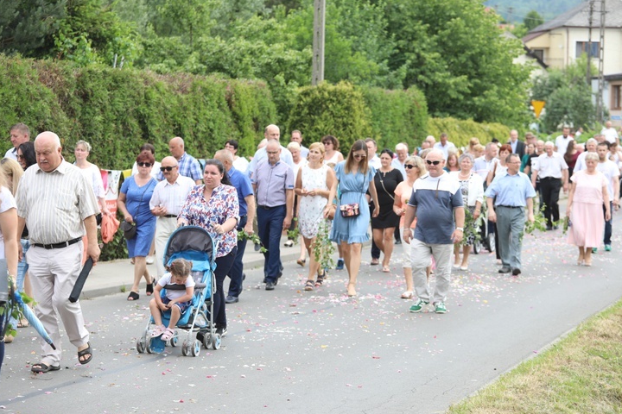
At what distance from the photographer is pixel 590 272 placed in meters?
16.2

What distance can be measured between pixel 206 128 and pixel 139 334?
32.1 feet

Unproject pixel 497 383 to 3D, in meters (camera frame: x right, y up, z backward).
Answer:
(1.49, -1.41, -8.07)

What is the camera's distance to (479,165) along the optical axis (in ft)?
64.1

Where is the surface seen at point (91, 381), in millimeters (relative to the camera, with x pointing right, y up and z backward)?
(-1805, -1436, -8276)

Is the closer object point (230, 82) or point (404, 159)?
point (404, 159)

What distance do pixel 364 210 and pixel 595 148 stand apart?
9.00 m

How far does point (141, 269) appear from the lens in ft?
41.9

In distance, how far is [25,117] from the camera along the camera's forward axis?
47.8 feet

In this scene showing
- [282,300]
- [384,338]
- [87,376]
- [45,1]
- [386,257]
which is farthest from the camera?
[45,1]

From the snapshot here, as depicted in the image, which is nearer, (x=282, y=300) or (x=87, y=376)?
(x=87, y=376)

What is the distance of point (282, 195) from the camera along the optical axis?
544 inches

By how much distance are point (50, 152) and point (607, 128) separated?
36994mm

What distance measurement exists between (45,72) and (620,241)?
12234 millimetres

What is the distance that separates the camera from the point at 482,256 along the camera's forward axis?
18.3 m

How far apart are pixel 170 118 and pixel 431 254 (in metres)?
7.78

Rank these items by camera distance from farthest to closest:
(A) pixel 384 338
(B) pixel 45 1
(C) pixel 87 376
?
(B) pixel 45 1, (A) pixel 384 338, (C) pixel 87 376

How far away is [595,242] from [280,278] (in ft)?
18.6

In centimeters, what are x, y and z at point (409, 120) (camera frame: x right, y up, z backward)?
(324, 287, -3328)

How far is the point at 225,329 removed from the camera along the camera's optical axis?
10260 millimetres

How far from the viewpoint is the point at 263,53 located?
1109 inches

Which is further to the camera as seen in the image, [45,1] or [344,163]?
[45,1]

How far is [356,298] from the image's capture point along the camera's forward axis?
13025 mm
